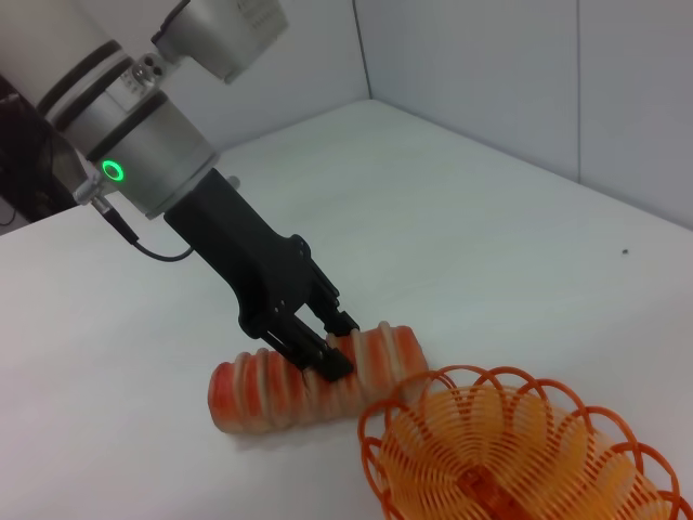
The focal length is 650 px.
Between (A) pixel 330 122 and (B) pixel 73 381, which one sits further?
(A) pixel 330 122

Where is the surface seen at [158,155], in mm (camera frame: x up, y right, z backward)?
(52, -95, -320)

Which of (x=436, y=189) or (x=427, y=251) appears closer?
(x=427, y=251)

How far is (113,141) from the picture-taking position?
313mm

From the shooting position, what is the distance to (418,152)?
75.6 centimetres

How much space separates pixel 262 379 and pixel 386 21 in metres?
0.553

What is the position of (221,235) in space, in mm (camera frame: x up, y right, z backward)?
(14, -69, -342)

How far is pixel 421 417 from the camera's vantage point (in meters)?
0.382

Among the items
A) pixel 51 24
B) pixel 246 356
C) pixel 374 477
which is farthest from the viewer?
pixel 246 356

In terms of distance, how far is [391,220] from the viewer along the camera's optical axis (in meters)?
0.637

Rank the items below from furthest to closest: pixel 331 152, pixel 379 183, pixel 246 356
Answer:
pixel 331 152 → pixel 379 183 → pixel 246 356

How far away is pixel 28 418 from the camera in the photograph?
0.499 meters

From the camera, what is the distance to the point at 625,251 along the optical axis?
516 mm

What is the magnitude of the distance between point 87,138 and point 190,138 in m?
0.048

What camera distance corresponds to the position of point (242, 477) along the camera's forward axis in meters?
0.406

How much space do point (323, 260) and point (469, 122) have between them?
265 mm

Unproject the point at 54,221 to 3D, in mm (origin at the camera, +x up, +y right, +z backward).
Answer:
(49, -368, -814)

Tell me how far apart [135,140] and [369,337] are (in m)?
0.197

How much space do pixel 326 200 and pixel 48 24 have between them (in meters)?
0.422

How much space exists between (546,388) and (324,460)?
0.477 feet

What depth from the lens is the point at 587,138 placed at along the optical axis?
58.4 centimetres

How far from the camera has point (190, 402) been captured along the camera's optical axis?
0.475 metres
